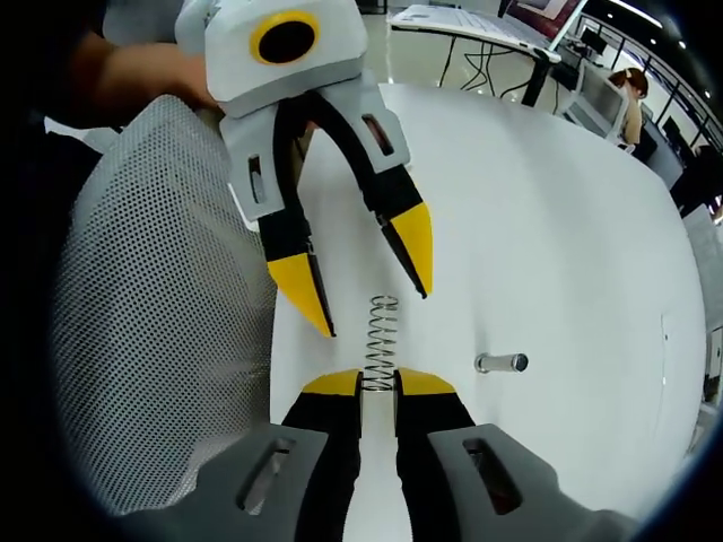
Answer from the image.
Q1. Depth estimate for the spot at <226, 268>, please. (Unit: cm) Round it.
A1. 18 centimetres

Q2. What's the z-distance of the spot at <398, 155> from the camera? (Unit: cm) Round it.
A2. 11 centimetres

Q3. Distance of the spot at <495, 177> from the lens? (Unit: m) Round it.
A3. 0.24 metres

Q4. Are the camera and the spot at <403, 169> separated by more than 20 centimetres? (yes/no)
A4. No

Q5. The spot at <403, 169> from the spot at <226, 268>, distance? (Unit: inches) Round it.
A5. 7 inches

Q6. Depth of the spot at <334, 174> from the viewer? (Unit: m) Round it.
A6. 0.24 metres

